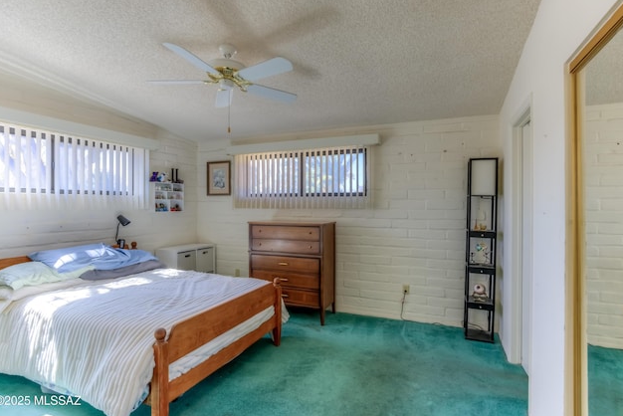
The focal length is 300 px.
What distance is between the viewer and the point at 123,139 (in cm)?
347

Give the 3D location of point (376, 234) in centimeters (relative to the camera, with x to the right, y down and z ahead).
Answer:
(77, 31, 357)

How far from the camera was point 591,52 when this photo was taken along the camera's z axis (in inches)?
45.7

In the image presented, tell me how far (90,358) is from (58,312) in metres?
0.48

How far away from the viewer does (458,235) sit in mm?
3248

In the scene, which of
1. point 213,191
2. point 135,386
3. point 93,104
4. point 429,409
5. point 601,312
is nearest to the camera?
point 601,312

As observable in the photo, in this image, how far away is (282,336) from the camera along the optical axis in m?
2.99

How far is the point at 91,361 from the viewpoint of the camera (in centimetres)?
177

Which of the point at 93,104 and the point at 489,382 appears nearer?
the point at 489,382

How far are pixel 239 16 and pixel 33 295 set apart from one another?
2517mm

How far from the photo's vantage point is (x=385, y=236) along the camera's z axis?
354cm

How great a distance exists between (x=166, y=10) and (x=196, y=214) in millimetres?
3192

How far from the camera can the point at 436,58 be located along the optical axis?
2202mm

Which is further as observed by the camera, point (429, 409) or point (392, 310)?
point (392, 310)

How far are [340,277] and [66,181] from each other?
3128 mm

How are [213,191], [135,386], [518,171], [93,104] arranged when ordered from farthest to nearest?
[213,191] > [93,104] > [518,171] > [135,386]

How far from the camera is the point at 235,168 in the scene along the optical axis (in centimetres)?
426

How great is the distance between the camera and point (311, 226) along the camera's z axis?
3301 mm

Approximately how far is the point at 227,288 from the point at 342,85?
203cm

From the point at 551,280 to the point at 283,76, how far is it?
2293 mm

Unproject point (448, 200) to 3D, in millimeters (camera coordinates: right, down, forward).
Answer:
(1483, -81, 3281)

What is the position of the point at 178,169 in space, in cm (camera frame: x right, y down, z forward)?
(-187, -54, 428)

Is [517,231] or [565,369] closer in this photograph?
[565,369]
